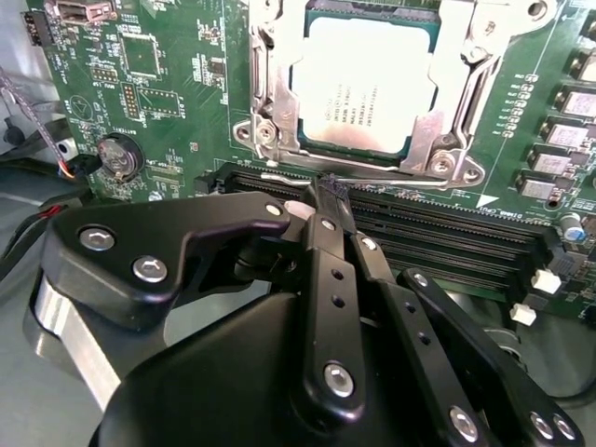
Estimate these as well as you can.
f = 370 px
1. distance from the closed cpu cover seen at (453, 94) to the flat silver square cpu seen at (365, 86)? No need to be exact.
29 millimeters
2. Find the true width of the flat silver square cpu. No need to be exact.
47 millimeters
